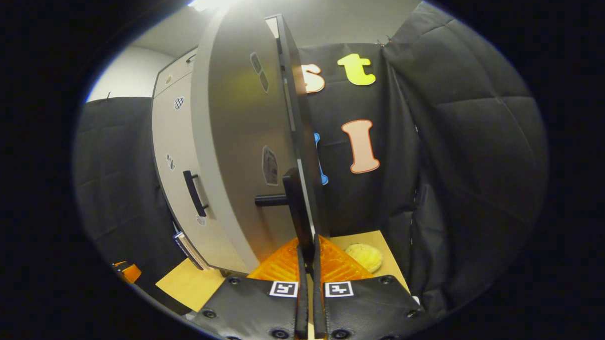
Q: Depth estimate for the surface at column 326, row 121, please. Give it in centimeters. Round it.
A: Approx. 80 cm.
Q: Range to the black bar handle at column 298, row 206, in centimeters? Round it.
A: Approx. 11 cm.
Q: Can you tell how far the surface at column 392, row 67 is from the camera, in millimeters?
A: Approx. 666 mm.
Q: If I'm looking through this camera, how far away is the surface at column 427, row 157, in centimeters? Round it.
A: Approx. 64 cm.
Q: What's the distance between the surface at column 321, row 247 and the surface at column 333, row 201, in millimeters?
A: Approx. 781 mm.
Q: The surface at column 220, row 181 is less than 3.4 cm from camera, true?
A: No.
